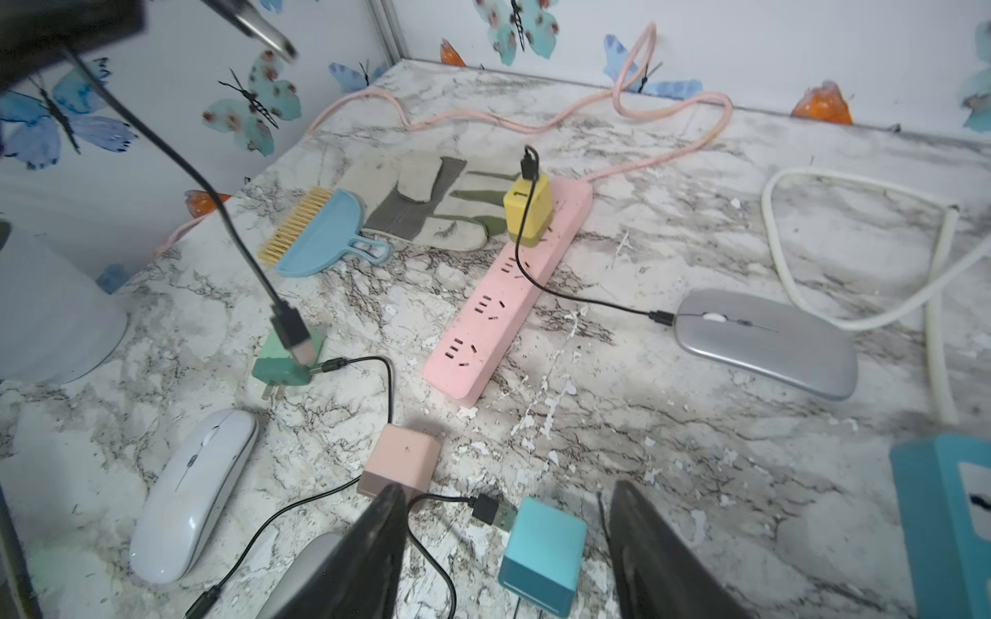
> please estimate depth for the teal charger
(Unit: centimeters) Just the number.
19.3
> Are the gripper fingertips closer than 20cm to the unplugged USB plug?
Yes
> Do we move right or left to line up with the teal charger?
right
